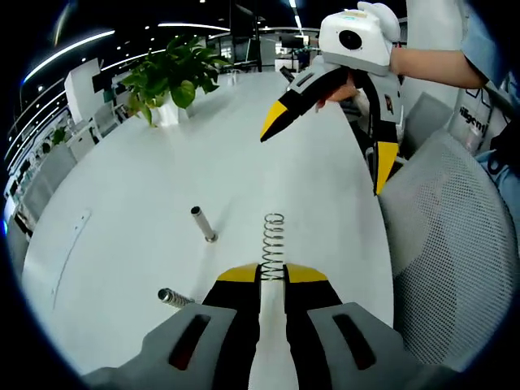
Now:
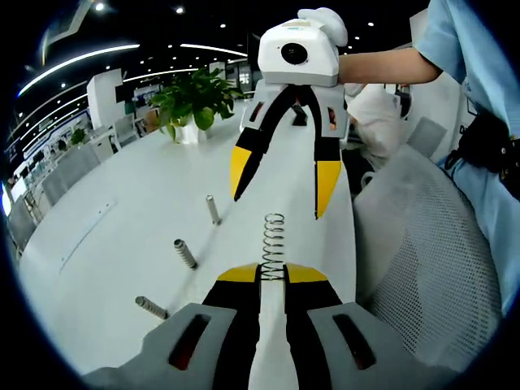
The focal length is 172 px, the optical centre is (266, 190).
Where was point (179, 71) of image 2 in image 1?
[158, 51]
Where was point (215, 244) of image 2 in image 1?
[214, 268]
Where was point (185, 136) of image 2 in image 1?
[163, 117]
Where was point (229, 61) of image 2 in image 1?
[210, 36]
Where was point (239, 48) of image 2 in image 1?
[220, 22]
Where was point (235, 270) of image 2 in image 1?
on the gripper
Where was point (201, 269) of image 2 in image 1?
hidden
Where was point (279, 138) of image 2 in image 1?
hidden
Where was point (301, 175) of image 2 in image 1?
[309, 157]
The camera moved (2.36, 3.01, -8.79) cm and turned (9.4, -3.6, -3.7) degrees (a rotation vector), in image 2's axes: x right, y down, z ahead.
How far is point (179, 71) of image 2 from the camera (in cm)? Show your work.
In image 1: (158, 51)
Lens distortion: too large to triangulate
Estimated depth ≈ 448.7 cm
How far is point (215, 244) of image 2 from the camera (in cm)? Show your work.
In image 1: (214, 268)
Lens distortion: too large to triangulate
Estimated depth ≈ 25.7 cm
